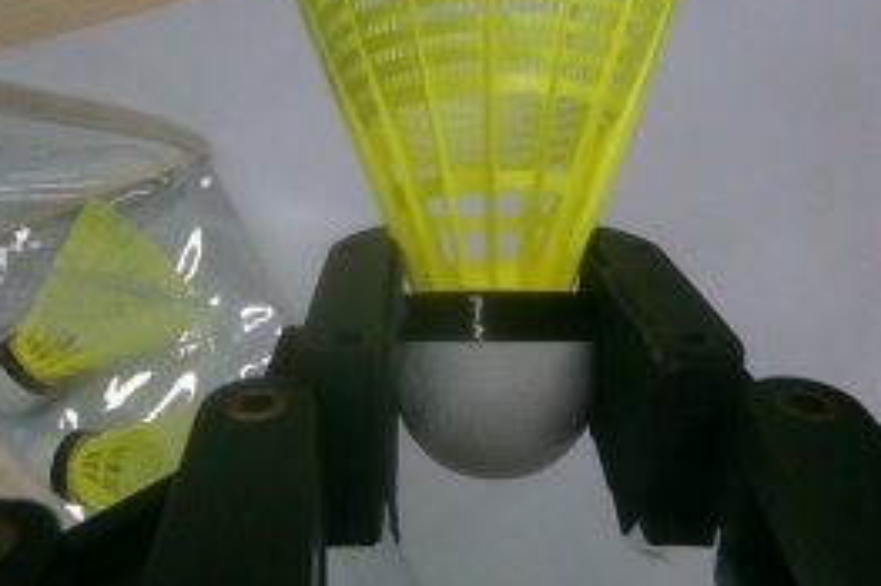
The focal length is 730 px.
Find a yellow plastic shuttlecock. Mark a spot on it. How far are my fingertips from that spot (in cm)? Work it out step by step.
Where the fingertips would meet: pixel (485, 286), depth ~ 11.2 cm
Yellow plastic shuttlecock: pixel (115, 306), depth ~ 26.8 cm
Ahead = object depth - fingertip depth = 26.8 - 11.2 = 15.6 cm
Right of the fingertips ~ -12.2 cm
Down from the fingertips ~ 1.7 cm
Straight-line distance = sqrt(ahead**2 + right**2 + down**2) = sqrt(15.6**2 + (-12.2)**2 + 1.7**2) = 19.9 cm
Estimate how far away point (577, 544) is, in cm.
30.8
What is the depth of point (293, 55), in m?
0.356
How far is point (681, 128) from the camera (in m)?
0.393
